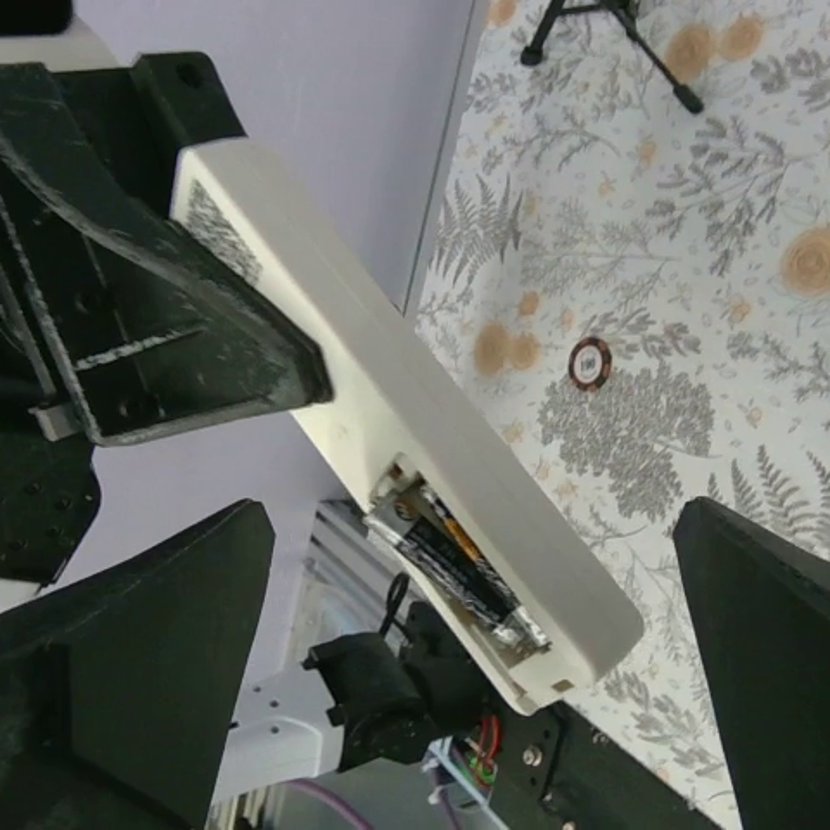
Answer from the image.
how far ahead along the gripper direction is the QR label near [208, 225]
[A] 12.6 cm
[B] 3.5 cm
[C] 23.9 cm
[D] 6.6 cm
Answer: [D]
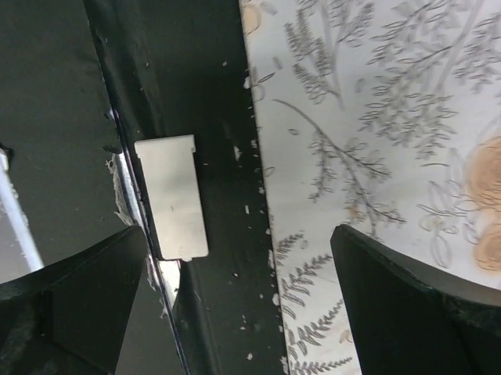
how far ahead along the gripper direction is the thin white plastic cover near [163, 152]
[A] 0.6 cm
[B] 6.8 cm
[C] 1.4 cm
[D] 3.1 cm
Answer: [D]
